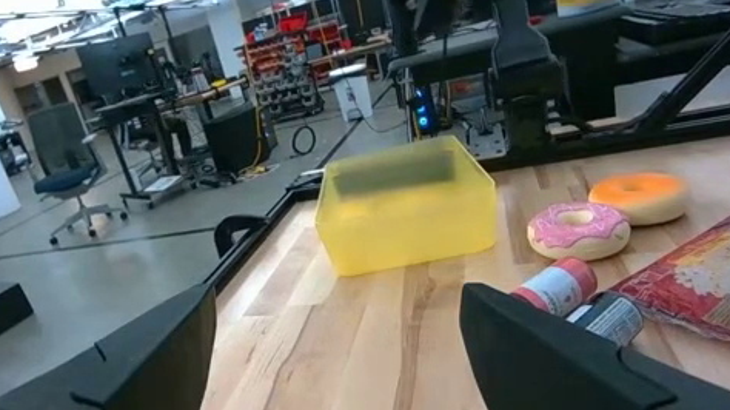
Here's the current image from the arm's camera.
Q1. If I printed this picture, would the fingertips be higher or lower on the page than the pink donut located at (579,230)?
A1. Lower.

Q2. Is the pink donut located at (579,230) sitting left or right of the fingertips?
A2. Right.

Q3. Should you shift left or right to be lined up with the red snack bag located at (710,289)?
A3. Right.

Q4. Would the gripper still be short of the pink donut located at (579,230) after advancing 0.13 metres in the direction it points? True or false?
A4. True.

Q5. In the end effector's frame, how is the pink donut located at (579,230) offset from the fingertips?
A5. Right by 0.241 metres; down by 0.108 metres; forward by 0.312 metres.

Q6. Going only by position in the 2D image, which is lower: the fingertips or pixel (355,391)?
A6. Pixel (355,391).

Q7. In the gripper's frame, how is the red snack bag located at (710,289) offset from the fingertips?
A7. Right by 0.271 metres; down by 0.106 metres; forward by 0.201 metres.

